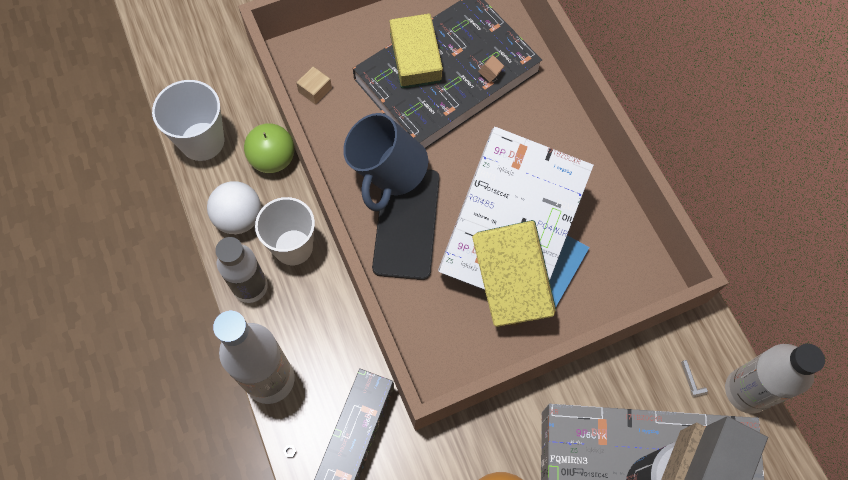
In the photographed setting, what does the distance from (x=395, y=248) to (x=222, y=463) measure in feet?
2.842

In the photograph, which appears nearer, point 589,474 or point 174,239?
point 589,474

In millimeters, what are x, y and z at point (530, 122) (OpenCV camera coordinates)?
(146, -161, 1108)

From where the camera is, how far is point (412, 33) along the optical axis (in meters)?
1.075

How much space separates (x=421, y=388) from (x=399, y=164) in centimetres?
27.2

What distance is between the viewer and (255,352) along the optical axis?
812 millimetres

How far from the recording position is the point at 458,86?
3.592 ft

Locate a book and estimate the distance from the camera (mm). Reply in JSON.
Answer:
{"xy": [461, 78], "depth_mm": 1100}

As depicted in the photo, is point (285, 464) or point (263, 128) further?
point (263, 128)

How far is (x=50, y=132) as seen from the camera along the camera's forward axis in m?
1.947

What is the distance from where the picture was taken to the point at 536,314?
3.101ft

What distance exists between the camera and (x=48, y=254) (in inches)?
72.07

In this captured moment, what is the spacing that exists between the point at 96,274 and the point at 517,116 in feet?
3.737

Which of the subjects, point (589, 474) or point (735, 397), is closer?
point (589, 474)

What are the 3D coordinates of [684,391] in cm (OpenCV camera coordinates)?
(31.4, 18.2, 97.6)

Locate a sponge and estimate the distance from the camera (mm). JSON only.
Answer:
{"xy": [514, 273], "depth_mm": 944}

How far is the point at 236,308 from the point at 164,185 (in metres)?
0.991

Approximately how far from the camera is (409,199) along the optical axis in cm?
105.4

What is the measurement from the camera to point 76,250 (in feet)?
6.021
